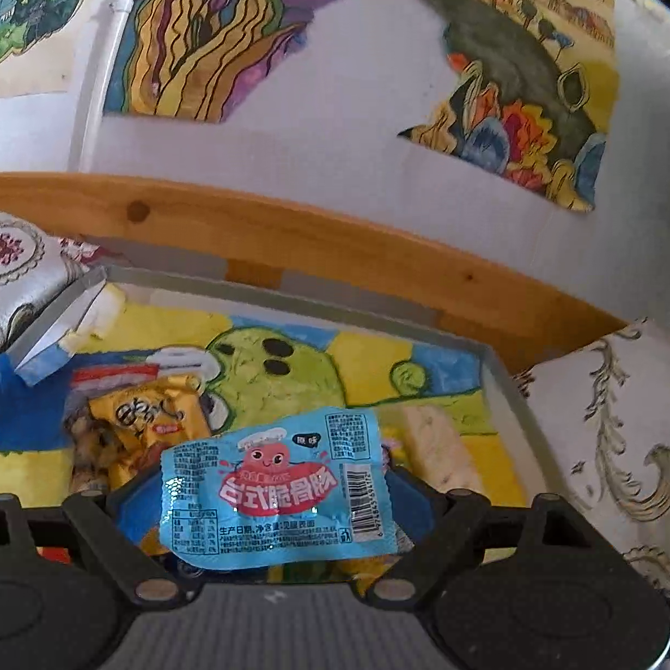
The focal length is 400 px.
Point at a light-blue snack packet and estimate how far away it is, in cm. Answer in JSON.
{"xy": [295, 489], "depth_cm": 14.4}
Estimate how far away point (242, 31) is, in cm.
28.1
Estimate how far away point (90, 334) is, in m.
0.284
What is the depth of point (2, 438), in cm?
18.4
